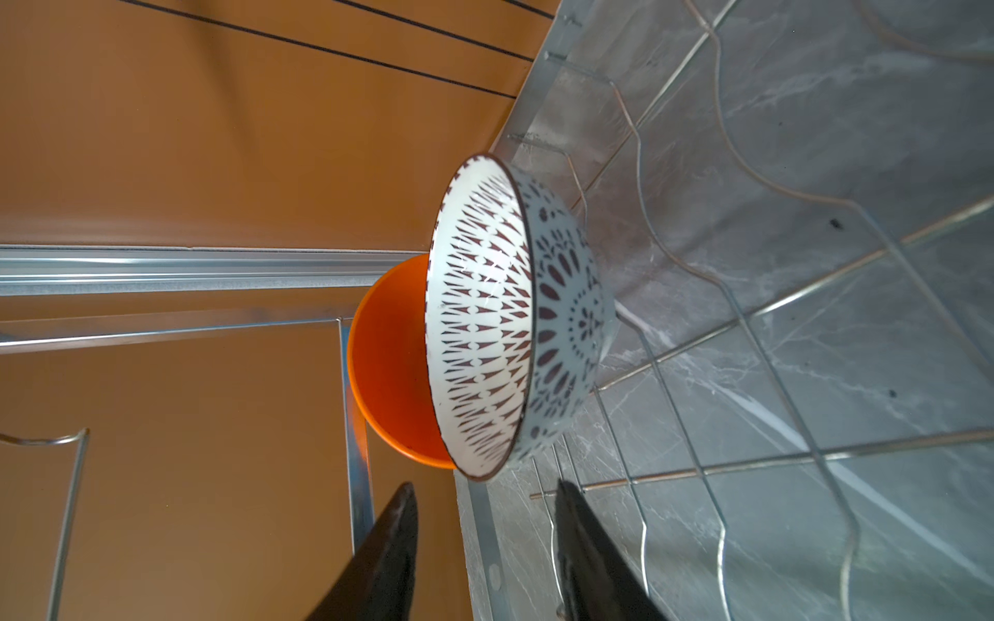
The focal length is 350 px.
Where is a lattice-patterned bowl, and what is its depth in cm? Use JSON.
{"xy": [519, 307], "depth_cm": 17.3}
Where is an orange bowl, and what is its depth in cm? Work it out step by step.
Location: (388, 358)
Edges: (383, 276), (406, 455)
Apparent span = √((406 - 383)² + (455 - 276)²) = 180 px
True span ≈ 9.6 cm
Depth = focal length × true span / apparent span = 350 × 9.6 / 180 = 18.7 cm
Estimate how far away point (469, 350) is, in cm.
17.9
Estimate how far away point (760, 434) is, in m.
0.144
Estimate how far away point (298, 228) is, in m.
0.478
